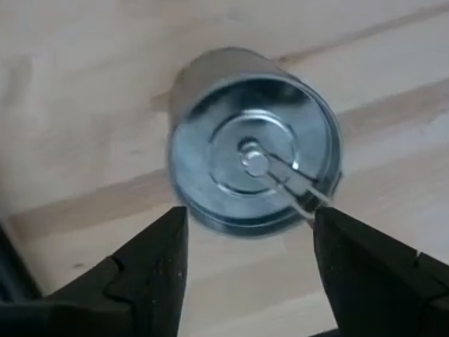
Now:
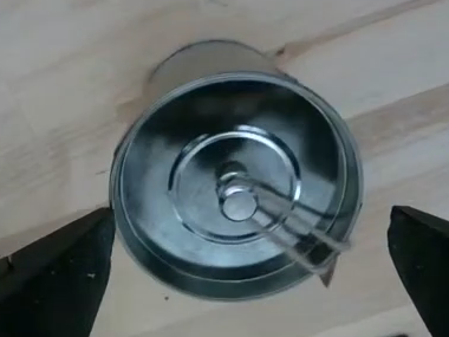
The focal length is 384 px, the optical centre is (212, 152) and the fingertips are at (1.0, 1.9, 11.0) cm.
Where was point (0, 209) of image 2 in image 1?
[51, 179]
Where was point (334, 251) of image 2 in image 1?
[321, 203]
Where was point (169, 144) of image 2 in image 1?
[207, 123]
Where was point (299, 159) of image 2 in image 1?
[298, 136]
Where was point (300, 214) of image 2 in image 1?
[297, 178]
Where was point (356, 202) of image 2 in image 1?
[336, 171]
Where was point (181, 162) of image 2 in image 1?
[214, 136]
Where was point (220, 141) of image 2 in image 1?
[242, 121]
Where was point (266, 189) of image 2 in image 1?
[274, 158]
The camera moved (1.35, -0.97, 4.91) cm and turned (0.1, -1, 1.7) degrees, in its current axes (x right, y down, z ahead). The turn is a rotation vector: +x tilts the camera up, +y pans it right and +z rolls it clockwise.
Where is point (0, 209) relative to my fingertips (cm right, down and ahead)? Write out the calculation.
Same point in image 1: (51, 179)
Lens distortion: small
Corrected for the turn = (51, 179) rotated by (-0.1, 1, -1.7) degrees = (60, 184)
Parallax in x = 60 - 0 = 60 px
Pixels from centre = 60 - 212 = -152 px
Depth = (focal length · move right - pixels from centre · move ahead) / parallax = (384 · 1.35 - (-152) · 4.91) / 60 = (518.4 - (-746.32)) / 60 = 1264.72 / 60 = 21.1 cm
Right of the camera = (x - centre x) · depth / focal length = (0 - 212) · 21.1 / 384 = -11.6 cm
Down from the camera = (y - centre y) · depth / focal length = (209 - 152) · 21.1 / 384 = 3.1 cm
From the fingertips = (right, down, depth) - fingertips = (-11.6, 3.1, 21.1) - (1.0, 1.9, 11.0) = (-12.6, 1.2, 10.1) cm
If I closed now, would that point be between the fingertips? no
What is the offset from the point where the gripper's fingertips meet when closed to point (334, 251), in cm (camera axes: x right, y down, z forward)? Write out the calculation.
Same point in image 1: (321, 203)
Lens distortion: small
Corrected for the turn = (321, 203) rotated by (-0.1, 1, -1.7) degrees = (330, 201)
Parallax in y = 201 - 251 = -50 px
Pixels from centre = 201 - 152 = 49 px
Depth = (focal length · move down - pixels from centre · move ahead) / parallax = (384 · (-0.97) - 49 · 4.91) / (-50) = (-372.48 - 240.59) / (-50) = -613.07 / (-50) = 12.3 cm
Right of the camera = (x - centre x) · depth / focal length = (334 - 212) · 12.3 / 384 = 3.9 cm
Down from the camera = (y - centre y) · depth / focal length = (251 - 152) · 12.3 / 384 = 3.2 cm
From the fingertips = (right, down, depth) - fingertips = (3.9, 3.2, 12.3) - (1.0, 1.9, 11.0) = (2.9, 1.3, 1.3) cm
If I closed now, would that point be between the fingertips? maybe
